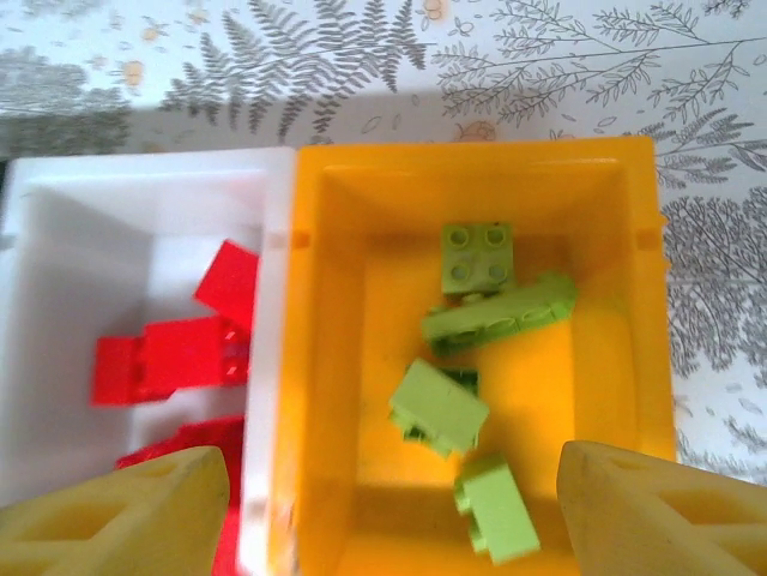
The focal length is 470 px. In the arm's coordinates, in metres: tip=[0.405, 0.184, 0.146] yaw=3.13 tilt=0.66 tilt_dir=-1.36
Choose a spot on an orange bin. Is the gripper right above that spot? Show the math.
Orange bin: pixel (473, 154)
Where the gripper would land: (426, 431)
Offset right in the image: about 0.022 m
Offset up in the image: about 0.091 m
Image right, in the arm's axes = (cos(yaw), sin(yaw)) = (cos(3.13), sin(3.13)) = (-1.000, 0.012)
Image up, in the arm's axes = (-sin(yaw), cos(yaw)) = (-0.012, -1.000)
Move = offset right * image right + offset up * image up = 0.022 * (-1.000, 0.012) + 0.091 * (-0.012, -1.000) = (-0.023, -0.091) m
Goal = tip + move = (0.405, 0.184) + (-0.023, -0.091) = (0.382, 0.093) m
Distance to move = sqrt((-0.023)^2 + (-0.091)^2) = 0.094 m
Lined up (within 0.02 m)? 0.094 >= 0.02, so no
